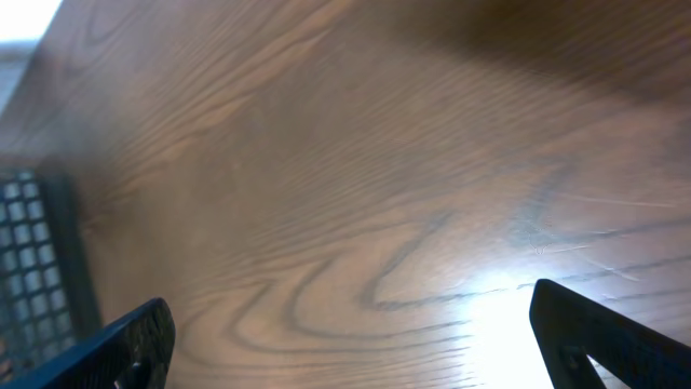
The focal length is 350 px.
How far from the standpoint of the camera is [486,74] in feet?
0.783

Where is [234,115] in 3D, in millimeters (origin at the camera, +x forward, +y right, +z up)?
(369, -113, 82)

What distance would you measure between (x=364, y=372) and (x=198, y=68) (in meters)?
0.361

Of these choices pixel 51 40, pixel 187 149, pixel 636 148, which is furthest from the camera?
pixel 51 40

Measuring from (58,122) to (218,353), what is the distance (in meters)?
0.491

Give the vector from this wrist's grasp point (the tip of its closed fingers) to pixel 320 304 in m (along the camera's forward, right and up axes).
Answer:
(0.237, -0.021, -0.070)

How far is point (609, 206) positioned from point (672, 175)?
0.108 feet

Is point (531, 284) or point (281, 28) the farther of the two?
point (281, 28)

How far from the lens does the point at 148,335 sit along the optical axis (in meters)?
0.082

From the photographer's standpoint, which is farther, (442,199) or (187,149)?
(187,149)

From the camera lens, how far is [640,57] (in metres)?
0.196

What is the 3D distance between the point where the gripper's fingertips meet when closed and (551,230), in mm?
189

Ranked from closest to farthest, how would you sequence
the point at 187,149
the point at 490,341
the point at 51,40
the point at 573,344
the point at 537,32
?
the point at 573,344 → the point at 537,32 → the point at 490,341 → the point at 187,149 → the point at 51,40

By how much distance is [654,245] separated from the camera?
199mm

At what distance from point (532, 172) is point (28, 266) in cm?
66.0

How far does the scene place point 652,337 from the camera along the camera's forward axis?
0.063 meters

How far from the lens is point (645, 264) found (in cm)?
20.2

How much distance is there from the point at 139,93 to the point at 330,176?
316 millimetres

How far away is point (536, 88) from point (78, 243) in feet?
2.233

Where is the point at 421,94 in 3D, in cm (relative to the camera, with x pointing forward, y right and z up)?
(26.3, 6.0, 7.4)

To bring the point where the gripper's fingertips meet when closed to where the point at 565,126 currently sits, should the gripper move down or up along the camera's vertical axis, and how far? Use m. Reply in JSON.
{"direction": "up", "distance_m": 0.076}

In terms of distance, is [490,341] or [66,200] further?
[66,200]

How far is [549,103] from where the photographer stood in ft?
0.723

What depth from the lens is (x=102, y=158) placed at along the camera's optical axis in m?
0.525

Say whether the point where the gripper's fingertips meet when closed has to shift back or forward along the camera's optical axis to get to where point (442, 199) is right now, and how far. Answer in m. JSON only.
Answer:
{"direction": "forward", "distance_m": 0.167}

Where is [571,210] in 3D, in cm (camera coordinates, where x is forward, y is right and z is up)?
(21.9, 14.4, -1.1)

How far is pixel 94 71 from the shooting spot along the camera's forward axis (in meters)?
0.514
